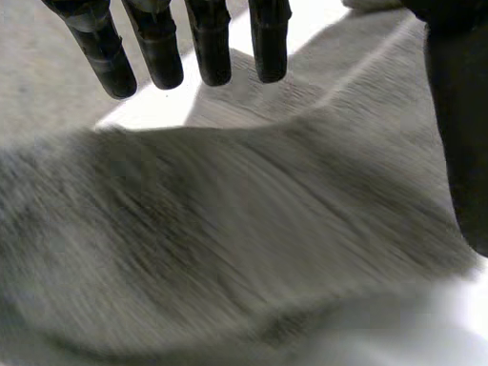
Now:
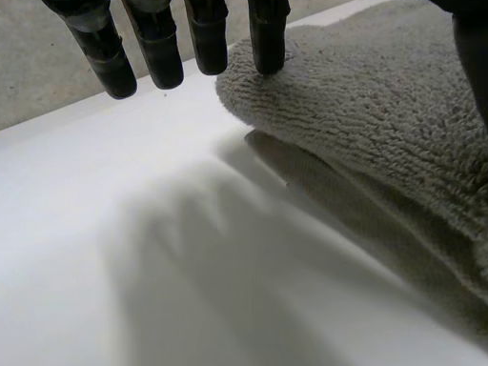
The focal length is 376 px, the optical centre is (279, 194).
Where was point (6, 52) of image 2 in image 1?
[64, 66]
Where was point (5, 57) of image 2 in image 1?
[64, 70]
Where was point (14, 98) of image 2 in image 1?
[80, 106]
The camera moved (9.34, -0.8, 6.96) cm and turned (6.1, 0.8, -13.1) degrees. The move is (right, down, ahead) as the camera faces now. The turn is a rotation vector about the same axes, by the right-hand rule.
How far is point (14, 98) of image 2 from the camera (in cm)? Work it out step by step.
Same point in image 1: (80, 106)
Lens distortion: small
Without the rotation = (80, 106) rotated by (-6.1, -0.8, 13.1) degrees = (99, 104)
Parallax in x = 99 - 14 = 85 px
Pixels from centre = 99 - 279 = -180 px
Depth = (focal length · move right - pixels from centre · move ahead) / parallax = (376 · 9.34 - (-180) · 6.96) / 85 = (3511.84 - (-1252.8)) / 85 = 4764.64 / 85 = 56.1 cm
